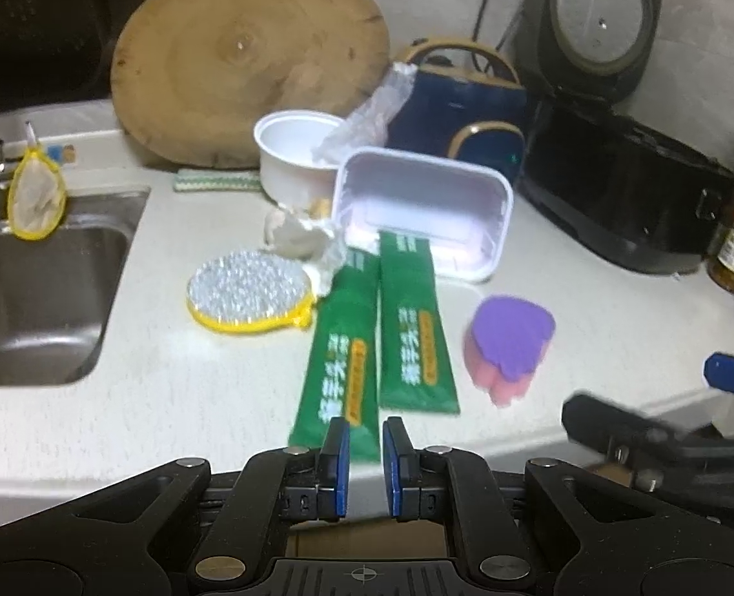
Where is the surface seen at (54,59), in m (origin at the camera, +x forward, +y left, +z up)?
(0.547, 0.463, 0.360)

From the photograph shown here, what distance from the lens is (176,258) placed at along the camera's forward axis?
0.47 metres

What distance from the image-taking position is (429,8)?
672 mm

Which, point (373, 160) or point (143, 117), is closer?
point (373, 160)

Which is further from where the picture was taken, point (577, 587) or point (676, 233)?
point (676, 233)

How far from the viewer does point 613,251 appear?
0.58 meters

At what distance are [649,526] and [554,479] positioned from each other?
0.93 inches

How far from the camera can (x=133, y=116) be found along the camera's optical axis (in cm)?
60.0

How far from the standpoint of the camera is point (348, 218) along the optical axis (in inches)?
20.95

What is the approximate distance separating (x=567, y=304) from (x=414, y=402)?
24.9cm

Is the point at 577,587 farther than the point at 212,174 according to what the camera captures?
No

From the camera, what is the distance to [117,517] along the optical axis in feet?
0.23

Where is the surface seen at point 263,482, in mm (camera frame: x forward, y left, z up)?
(85, 19, -35)

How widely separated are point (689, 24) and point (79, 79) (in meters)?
1.04

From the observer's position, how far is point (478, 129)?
53.9cm

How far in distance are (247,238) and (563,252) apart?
395 millimetres

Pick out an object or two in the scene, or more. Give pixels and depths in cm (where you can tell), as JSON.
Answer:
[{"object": "white rectangular tray", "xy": [425, 209], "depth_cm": 53.1}, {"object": "yellow-rimmed scrubber", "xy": [248, 289], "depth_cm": 40.5}, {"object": "white round cup", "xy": [295, 149]}]

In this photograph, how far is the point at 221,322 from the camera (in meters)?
0.37
